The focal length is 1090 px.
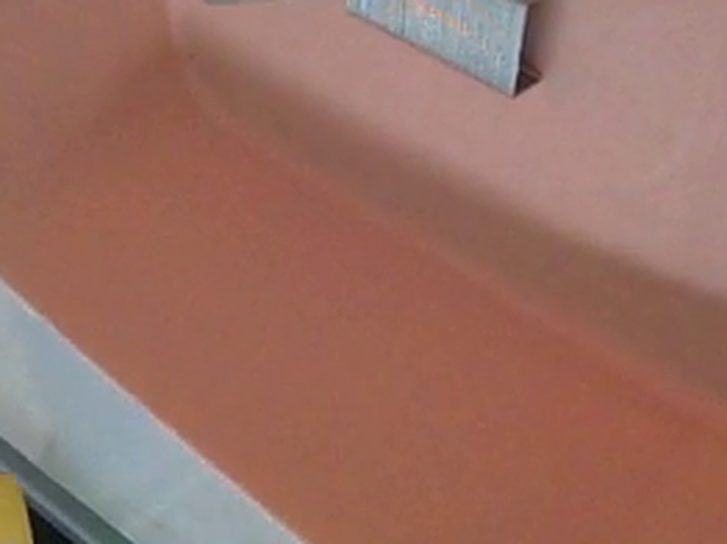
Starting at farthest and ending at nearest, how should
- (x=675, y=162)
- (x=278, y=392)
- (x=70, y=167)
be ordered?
(x=70, y=167), (x=278, y=392), (x=675, y=162)

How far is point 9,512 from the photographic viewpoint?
0.308 feet

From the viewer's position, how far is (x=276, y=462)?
13.8 centimetres

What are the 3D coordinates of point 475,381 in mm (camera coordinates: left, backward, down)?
(-15, -145, 14)

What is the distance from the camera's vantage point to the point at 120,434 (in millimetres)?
293

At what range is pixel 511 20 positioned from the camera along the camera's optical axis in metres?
0.120

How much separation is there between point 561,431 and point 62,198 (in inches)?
3.25

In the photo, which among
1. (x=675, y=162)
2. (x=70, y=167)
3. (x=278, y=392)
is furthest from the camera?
(x=70, y=167)

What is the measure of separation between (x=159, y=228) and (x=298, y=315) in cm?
2.7

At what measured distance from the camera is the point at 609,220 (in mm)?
131

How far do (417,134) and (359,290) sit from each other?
25mm

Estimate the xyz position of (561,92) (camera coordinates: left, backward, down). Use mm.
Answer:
(-23, -125, -21)

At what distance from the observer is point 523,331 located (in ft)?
0.489

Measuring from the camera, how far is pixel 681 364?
13.5cm

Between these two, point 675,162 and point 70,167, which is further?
point 70,167

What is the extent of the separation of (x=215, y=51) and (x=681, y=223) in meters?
0.081

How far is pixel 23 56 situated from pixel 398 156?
0.056 m

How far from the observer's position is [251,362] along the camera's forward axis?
5.89 inches

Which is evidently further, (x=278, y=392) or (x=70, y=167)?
(x=70, y=167)

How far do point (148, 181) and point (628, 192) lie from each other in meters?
0.079

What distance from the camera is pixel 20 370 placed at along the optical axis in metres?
0.326

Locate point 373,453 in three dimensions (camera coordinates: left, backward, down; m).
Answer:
(-0.001, -0.139, 0.022)
